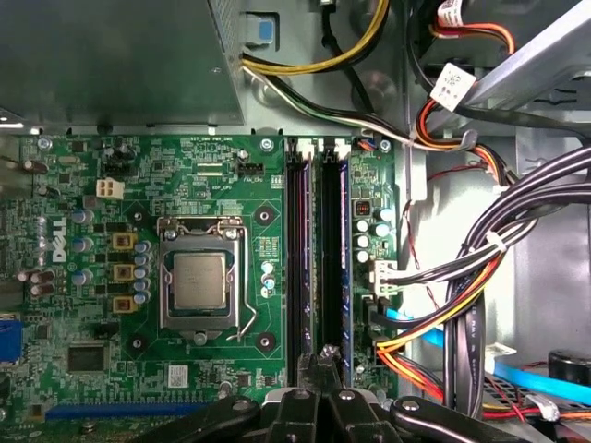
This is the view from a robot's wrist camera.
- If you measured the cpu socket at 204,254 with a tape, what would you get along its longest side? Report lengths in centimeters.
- 7.4 centimeters.
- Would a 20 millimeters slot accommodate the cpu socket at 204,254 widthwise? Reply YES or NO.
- NO.
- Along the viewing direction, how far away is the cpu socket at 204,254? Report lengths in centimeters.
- 21.5 centimeters.
